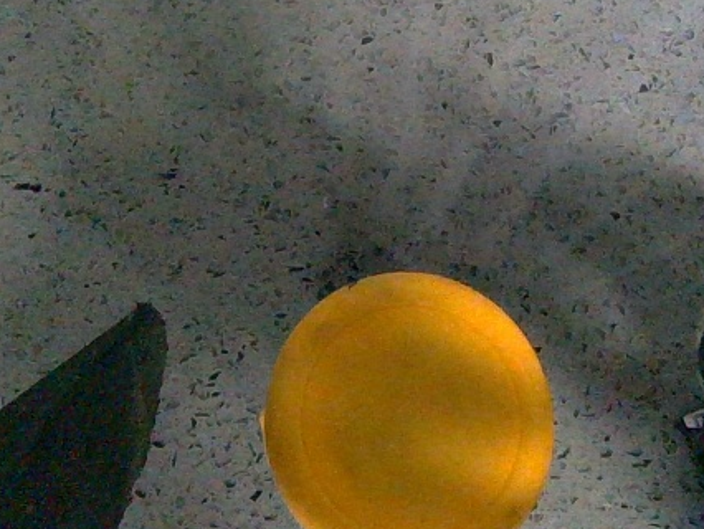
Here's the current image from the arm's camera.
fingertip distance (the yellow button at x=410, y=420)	0.022 m
